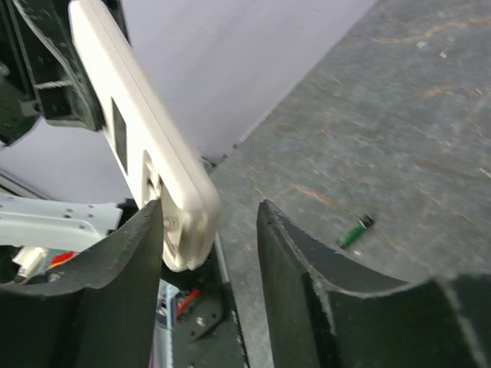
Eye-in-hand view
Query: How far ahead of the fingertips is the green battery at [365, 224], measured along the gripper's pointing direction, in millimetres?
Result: 109 millimetres in the pointing direction.
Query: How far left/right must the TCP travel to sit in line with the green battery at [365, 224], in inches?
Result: 6.1 inches right to line up with the green battery at [365, 224].
